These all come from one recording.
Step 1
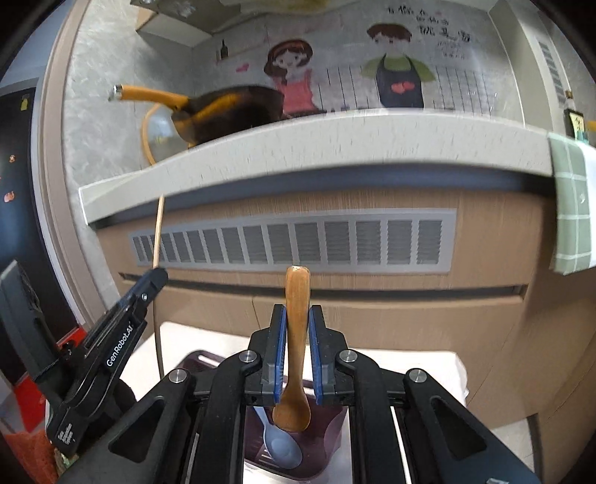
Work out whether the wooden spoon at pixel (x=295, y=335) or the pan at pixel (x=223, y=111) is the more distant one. pan
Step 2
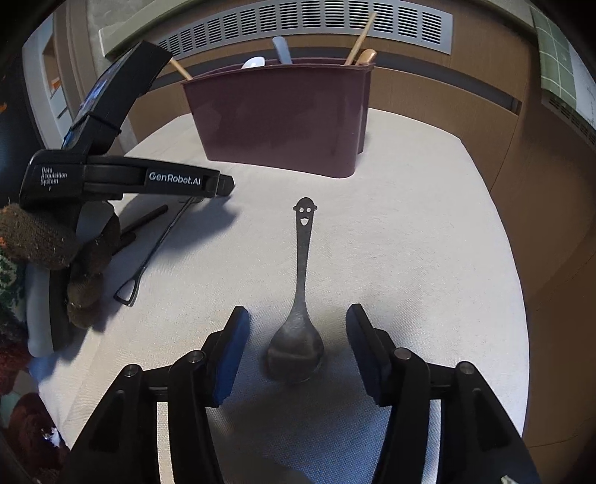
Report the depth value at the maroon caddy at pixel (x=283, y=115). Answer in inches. 6.7
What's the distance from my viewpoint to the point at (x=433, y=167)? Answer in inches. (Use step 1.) 8.2
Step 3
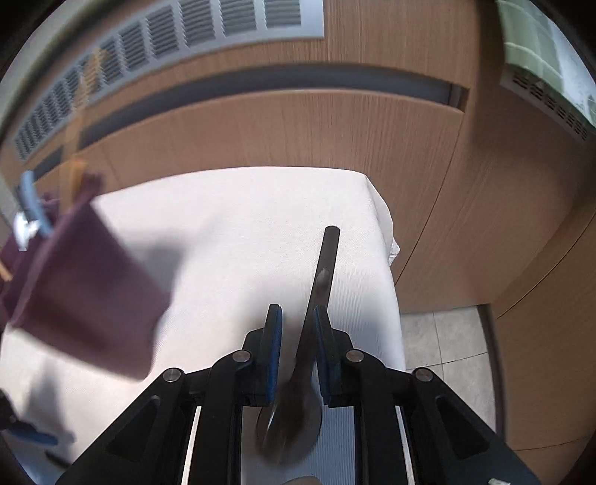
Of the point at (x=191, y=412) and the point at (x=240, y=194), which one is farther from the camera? point at (x=240, y=194)
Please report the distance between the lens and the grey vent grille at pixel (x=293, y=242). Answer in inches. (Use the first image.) 11.6
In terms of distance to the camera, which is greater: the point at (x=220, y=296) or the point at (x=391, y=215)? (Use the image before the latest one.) point at (x=391, y=215)
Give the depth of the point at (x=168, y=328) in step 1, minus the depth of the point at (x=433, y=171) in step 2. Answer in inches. 9.3
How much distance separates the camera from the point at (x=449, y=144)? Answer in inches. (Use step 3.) 7.6
